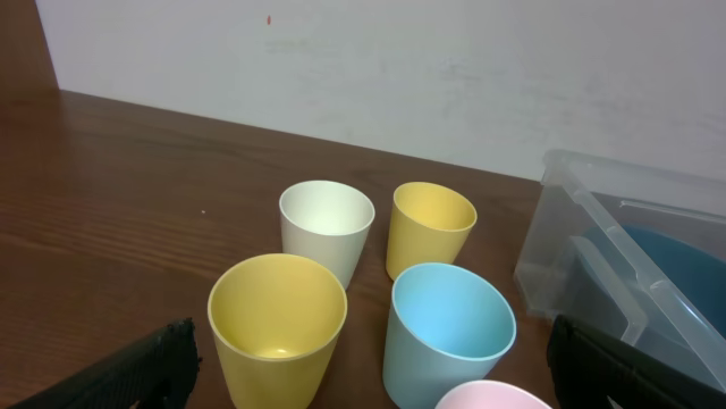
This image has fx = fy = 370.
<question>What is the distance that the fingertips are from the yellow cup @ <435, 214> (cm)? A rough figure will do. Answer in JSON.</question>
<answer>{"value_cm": 27}</answer>
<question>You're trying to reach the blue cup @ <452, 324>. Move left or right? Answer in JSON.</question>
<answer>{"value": "right"}</answer>
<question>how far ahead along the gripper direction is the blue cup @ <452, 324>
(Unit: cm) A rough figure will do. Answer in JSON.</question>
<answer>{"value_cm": 13}</answer>
